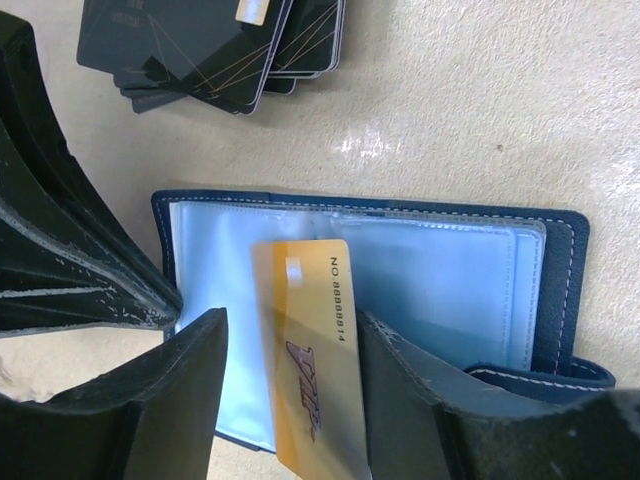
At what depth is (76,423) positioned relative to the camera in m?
0.045

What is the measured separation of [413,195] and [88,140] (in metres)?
0.164

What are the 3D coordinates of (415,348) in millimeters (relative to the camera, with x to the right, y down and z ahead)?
(23, 26, 106)

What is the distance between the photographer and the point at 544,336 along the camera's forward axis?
13.1 cm

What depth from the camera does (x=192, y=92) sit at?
0.478ft

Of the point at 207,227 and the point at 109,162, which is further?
the point at 109,162

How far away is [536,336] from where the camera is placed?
0.132 m

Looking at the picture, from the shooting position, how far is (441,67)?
0.139 meters

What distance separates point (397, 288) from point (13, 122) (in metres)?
0.129

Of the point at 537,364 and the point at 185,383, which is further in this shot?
the point at 537,364

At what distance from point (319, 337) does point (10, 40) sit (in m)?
0.124

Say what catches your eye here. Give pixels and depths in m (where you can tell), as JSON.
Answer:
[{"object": "open card holder", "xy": [561, 290], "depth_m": 0.128}, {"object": "gold card", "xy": [306, 350], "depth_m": 0.143}, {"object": "clear sleeve", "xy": [451, 280]}]

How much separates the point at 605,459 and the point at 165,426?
6.8 centimetres

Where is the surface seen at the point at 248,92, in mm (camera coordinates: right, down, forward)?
(-23, -46, 135)

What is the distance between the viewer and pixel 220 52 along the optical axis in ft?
0.454

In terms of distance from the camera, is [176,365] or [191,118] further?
[191,118]

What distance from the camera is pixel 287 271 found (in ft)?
0.480

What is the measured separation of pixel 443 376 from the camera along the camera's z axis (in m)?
0.088
